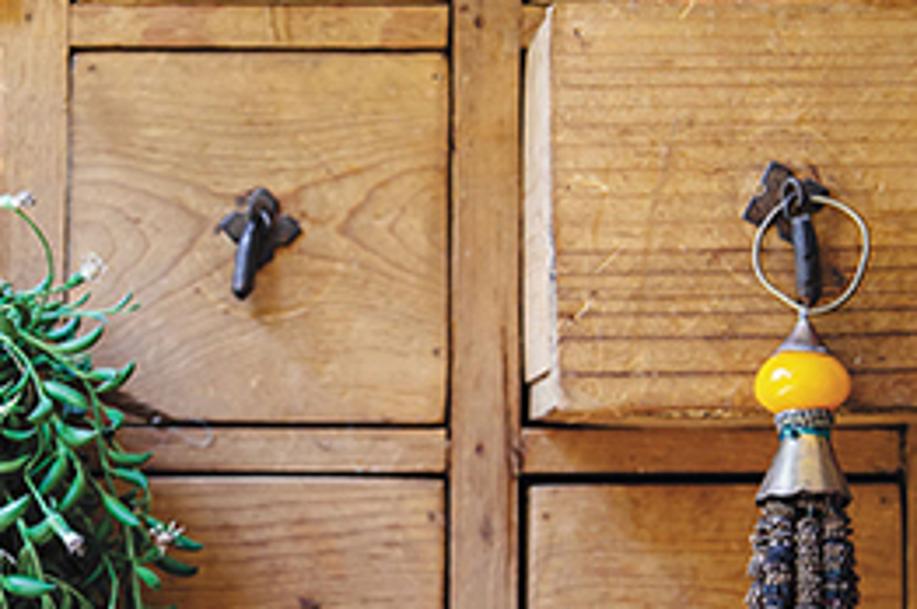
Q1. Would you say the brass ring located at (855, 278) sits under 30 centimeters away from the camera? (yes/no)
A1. no

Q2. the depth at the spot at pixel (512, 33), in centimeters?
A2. Maybe 78 centimeters.

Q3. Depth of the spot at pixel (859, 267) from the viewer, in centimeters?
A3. The camera is 70 centimeters from the spot at pixel (859, 267).

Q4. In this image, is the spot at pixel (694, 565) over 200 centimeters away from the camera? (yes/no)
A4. no

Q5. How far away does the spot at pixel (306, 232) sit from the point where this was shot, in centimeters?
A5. That's 78 centimeters.

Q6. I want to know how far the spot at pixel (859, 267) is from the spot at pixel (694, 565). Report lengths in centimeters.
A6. The distance is about 15 centimeters.

